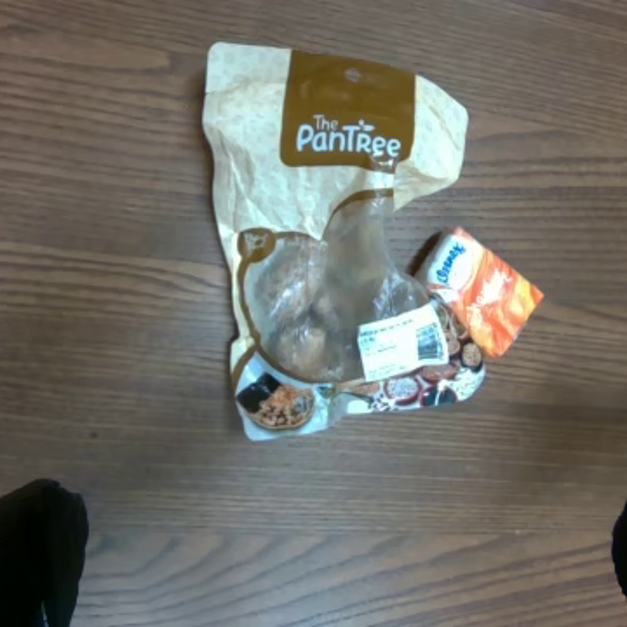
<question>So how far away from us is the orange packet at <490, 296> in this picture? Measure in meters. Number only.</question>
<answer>0.350</answer>
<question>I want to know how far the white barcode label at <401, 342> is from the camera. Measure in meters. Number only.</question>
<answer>0.308</answer>
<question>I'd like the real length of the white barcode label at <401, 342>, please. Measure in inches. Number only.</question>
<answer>1.8</answer>
